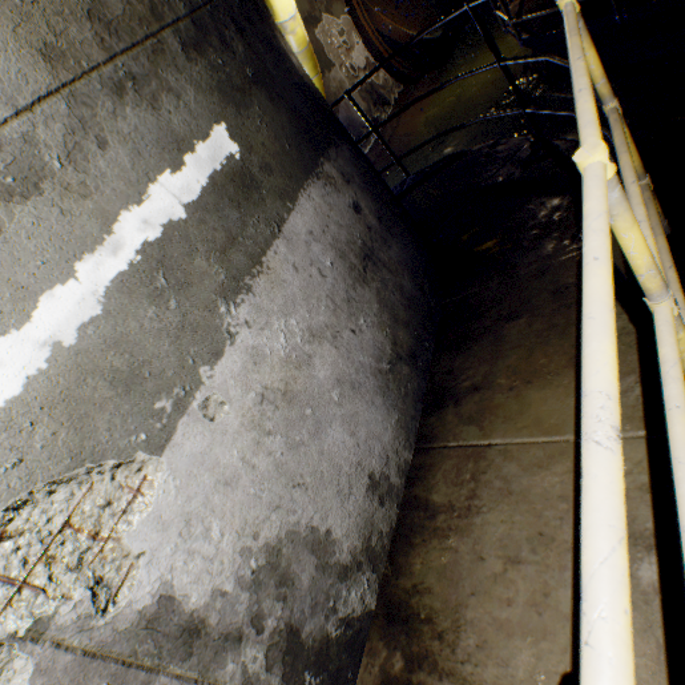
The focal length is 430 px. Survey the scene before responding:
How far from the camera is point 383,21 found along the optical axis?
9388 mm

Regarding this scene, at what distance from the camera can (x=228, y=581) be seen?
5.23 ft

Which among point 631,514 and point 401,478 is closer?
point 631,514

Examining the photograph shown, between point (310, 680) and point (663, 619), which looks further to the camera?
point (310, 680)

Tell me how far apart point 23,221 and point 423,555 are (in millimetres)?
2050

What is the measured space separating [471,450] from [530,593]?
704 millimetres

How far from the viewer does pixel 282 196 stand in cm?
220

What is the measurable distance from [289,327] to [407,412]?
0.95 m

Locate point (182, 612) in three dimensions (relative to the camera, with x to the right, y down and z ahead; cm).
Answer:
(-53, 90, 147)

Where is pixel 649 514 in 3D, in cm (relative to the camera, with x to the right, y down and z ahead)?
(111, 62, 150)

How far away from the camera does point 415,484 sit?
7.59 ft

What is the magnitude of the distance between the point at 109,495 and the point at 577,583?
1.64 metres

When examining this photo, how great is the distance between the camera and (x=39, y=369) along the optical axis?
1304 millimetres

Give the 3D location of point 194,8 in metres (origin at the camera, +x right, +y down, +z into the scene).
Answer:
(-0.68, -1.55, 1.96)

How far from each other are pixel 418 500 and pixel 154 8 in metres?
2.56

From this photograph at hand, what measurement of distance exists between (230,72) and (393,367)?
69.6 inches

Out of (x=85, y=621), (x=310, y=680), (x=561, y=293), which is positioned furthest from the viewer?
(x=561, y=293)

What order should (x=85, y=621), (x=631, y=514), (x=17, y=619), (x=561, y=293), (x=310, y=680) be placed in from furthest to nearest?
(x=561, y=293), (x=310, y=680), (x=631, y=514), (x=85, y=621), (x=17, y=619)

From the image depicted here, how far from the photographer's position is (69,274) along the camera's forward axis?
1.40m

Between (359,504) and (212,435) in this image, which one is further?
(359,504)

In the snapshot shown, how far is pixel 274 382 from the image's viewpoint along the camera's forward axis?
6.23ft

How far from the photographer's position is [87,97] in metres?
1.50

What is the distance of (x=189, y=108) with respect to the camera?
1857 millimetres
